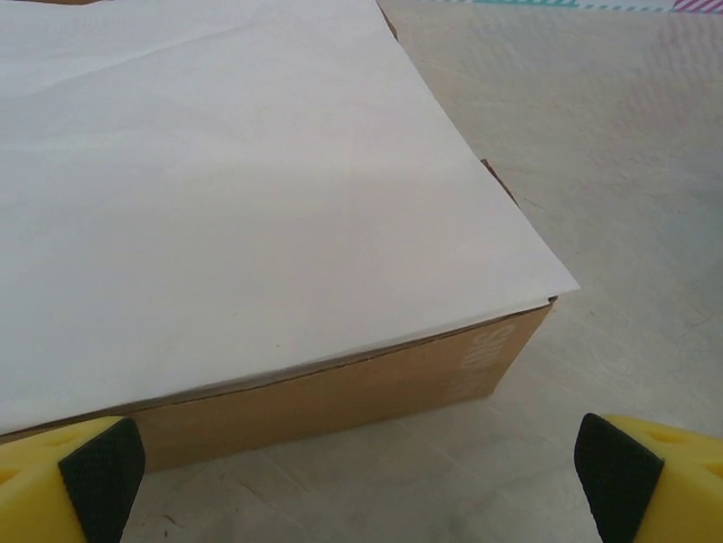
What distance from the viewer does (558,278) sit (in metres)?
0.109

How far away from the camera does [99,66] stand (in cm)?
16.3

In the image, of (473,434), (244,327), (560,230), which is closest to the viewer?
(244,327)

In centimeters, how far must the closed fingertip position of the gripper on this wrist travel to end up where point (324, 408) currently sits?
3.0

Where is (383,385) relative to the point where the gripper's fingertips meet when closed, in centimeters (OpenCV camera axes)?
(0.7, -0.6, 2.4)

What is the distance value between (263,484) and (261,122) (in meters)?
0.114

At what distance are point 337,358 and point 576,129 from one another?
0.231 metres

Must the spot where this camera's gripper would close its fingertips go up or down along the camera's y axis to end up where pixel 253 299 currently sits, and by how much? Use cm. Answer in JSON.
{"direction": "up", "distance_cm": 2.9}

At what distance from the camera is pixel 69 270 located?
0.347 ft

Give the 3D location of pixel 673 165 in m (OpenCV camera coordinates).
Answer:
(0.174, -0.058, 0.239)

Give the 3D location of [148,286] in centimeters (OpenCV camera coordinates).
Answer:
(-4.9, 0.3, 10.4)

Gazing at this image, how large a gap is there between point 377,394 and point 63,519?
0.075m

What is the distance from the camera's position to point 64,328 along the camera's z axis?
0.097 meters

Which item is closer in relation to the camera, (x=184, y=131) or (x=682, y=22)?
(x=184, y=131)

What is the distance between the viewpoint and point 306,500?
0.133 metres

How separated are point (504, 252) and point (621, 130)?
201 millimetres

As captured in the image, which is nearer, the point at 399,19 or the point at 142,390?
the point at 142,390

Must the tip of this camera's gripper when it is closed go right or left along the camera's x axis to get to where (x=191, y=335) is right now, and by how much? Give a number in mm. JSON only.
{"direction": "left", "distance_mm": 37}

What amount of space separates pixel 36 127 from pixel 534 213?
202 millimetres

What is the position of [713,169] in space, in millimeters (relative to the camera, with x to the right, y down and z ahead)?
(195, -56, 238)

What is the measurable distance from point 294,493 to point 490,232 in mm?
97

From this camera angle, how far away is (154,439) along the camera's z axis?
0.108 meters

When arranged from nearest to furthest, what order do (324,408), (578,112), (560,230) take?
(324,408)
(560,230)
(578,112)

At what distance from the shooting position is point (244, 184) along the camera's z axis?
0.126 m

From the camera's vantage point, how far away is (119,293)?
0.103m

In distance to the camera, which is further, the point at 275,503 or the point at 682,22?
the point at 682,22

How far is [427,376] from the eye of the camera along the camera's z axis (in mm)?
120
